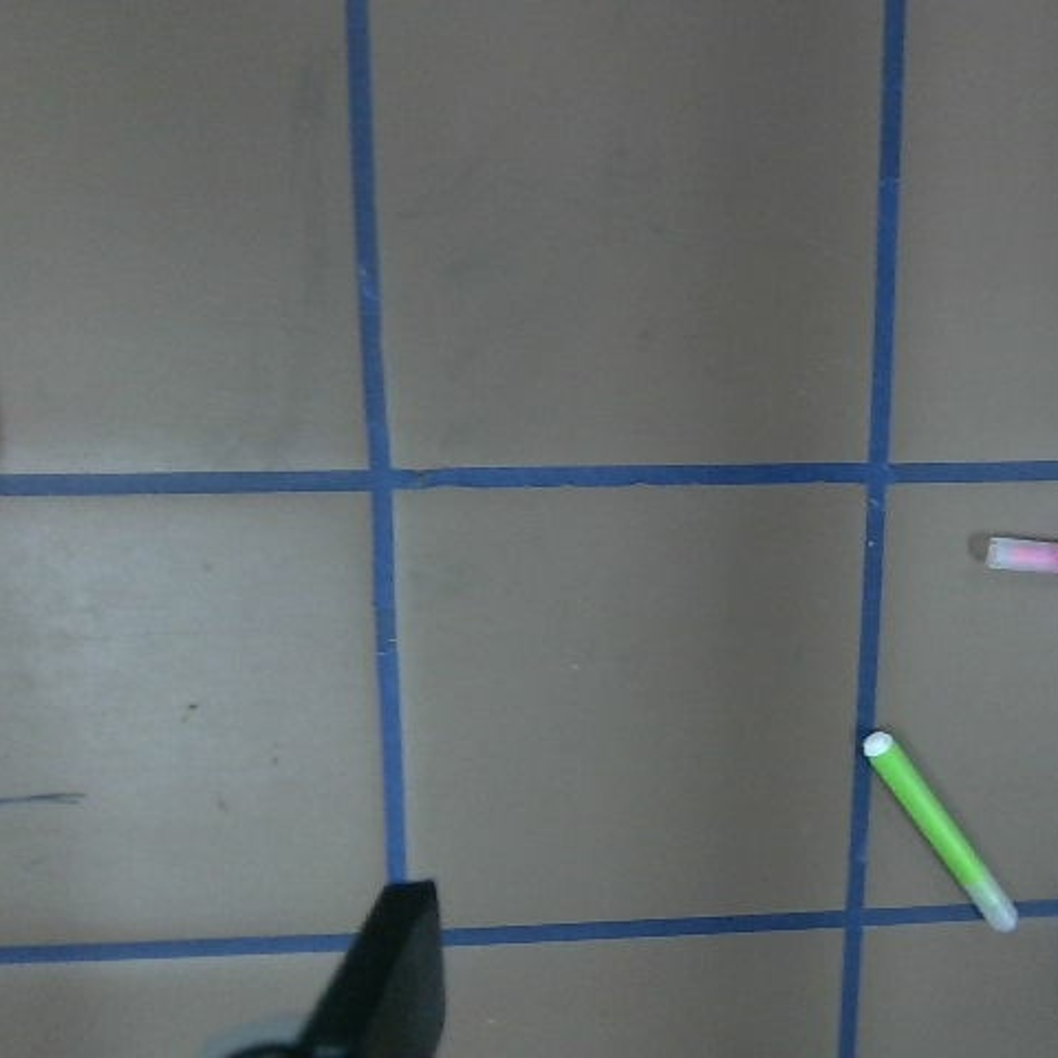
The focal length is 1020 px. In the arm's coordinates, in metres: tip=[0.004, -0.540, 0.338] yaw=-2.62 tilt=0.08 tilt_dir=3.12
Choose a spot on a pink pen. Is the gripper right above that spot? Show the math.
Pink pen: pixel (1030, 556)
Where the gripper would land: (646, 553)
Error right in the image ~ 0.192 m
Error up in the image ~ -0.008 m
Image right, in the arm's axes = (cos(yaw), sin(yaw)) = (cos(-2.62), sin(-2.62)) = (-0.867, -0.498)
Image up, in the arm's axes = (-sin(yaw), cos(yaw)) = (0.498, -0.867)
Move = error right * image right + error up * image up = 0.192 * (-0.867, -0.498) + (-0.008) * (0.498, -0.867) = (-0.170, -0.089) m
Goal = tip + move = (0.004, -0.540) + (-0.170, -0.089) = (-0.166, -0.629) m
Length of the move = sqrt((-0.170)**2 + (-0.089)**2) = 0.192 m
Lined up (within 0.02 m)? 0.192 >= 0.02, so no
